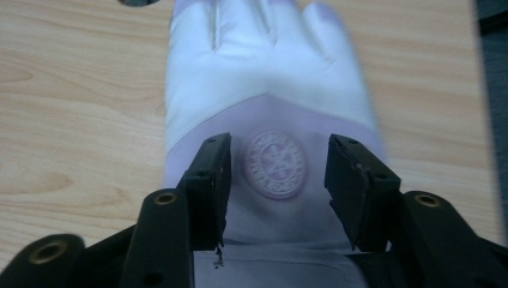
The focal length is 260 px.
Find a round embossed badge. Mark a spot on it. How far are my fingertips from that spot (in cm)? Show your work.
Where the fingertips would meet: at (274, 159), depth ≈ 11.2 cm
Round embossed badge: at (273, 161), depth ≈ 9.7 cm
Forward = object depth − fingertip depth = 9.7 − 11.2 = -1.5 cm
Right of the fingertips ≈ -0.1 cm
Down from the fingertips ≈ 0.0 cm
Total distance = √(forward² + right² + down²) = √((-1.5)² + (-0.1)² + 0.0²) = 1.5 cm
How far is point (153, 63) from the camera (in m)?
0.181
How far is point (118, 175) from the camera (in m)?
0.149
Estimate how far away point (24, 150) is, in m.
0.159
